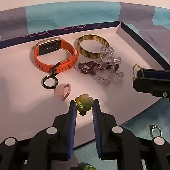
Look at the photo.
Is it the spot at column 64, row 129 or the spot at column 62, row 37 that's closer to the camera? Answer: The spot at column 64, row 129.
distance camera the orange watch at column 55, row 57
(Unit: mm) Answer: 220 millimetres.
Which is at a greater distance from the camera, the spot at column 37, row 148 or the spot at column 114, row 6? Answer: The spot at column 114, row 6.
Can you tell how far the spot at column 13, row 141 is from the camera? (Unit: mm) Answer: 69 millimetres.
